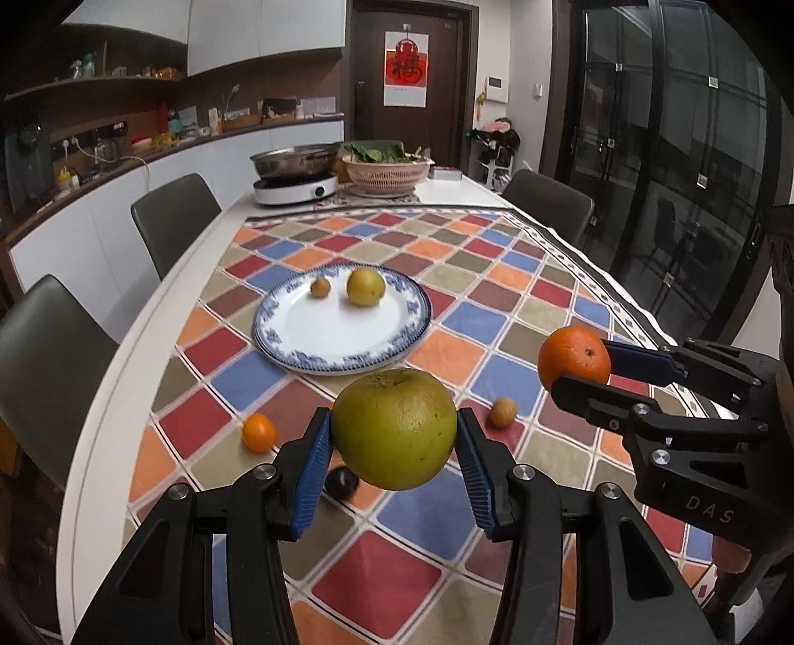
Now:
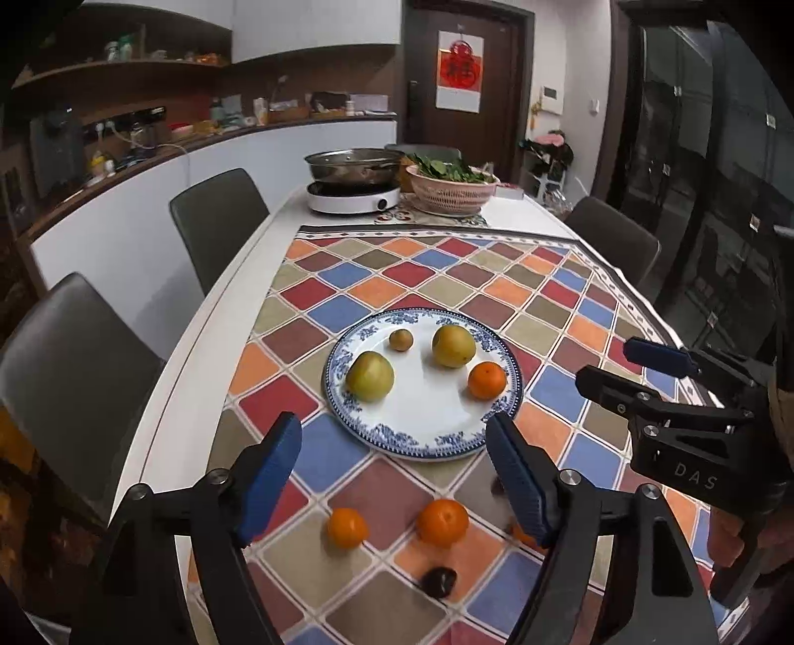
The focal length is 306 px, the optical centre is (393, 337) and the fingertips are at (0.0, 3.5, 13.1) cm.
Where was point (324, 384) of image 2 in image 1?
[253, 327]
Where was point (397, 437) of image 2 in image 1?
[309, 359]
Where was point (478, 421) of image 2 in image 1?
[384, 343]
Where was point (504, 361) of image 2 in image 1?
[415, 297]
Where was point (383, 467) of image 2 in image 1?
[298, 386]
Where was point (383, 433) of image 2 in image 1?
[297, 357]
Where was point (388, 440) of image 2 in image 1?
[301, 361]
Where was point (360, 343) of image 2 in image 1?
[286, 295]
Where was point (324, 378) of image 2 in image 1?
[253, 323]
